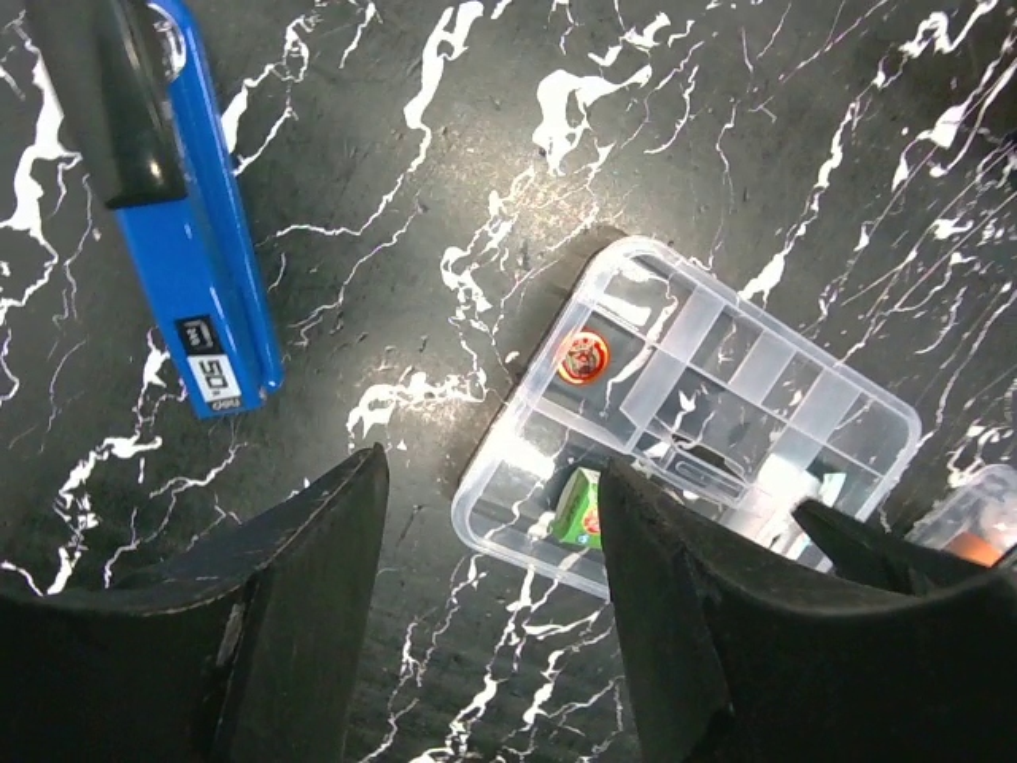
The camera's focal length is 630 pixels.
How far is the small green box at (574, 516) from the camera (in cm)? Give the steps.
Real span ≈ 3.4 cm
Endpoints: (573, 474), (576, 546)
Span in the image = √((576 − 573)² + (546 − 474)²) = 72 px
Distance = focal length × real span / span in the image = 630 × 3.4 / 72 = 29.8 cm
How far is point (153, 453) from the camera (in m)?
0.27
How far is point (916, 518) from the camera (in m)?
0.36
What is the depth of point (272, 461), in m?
0.28
